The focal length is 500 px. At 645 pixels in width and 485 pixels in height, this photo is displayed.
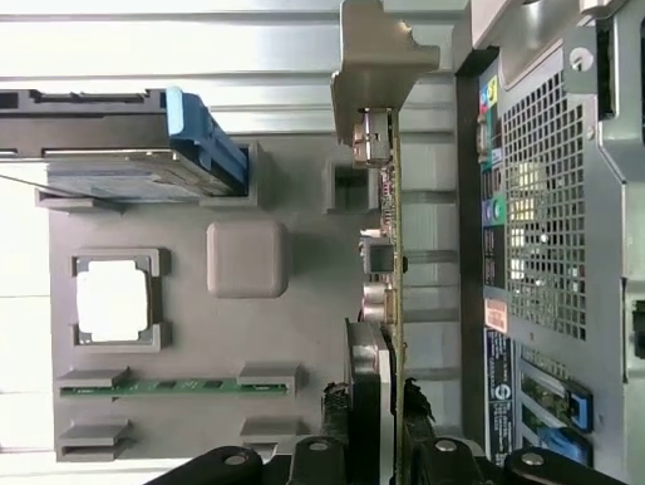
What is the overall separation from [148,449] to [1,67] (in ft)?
0.890

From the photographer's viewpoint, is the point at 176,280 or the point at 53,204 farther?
the point at 176,280

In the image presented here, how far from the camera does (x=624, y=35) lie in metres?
0.176

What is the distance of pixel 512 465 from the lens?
0.095 m

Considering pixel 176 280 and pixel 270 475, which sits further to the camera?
pixel 176 280

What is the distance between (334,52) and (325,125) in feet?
0.161

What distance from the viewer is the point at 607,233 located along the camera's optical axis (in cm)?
17.0

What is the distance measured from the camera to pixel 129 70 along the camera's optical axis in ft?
1.109

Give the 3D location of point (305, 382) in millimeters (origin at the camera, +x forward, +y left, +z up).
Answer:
(327, 11, -93)

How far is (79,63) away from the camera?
1.113 ft

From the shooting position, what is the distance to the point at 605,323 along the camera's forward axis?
0.172m

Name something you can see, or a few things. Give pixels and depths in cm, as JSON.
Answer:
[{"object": "perforated case", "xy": [552, 204], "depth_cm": 21.6}, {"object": "gpu", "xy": [388, 279], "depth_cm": 15.3}]

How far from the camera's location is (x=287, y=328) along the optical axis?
0.328m

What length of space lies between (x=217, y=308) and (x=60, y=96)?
0.176m

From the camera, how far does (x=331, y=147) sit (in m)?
0.330

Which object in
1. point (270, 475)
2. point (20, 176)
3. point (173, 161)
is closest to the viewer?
point (270, 475)

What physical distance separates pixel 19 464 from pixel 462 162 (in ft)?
1.170

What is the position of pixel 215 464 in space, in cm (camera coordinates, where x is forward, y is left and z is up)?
(9.7, 2.1, -4.4)
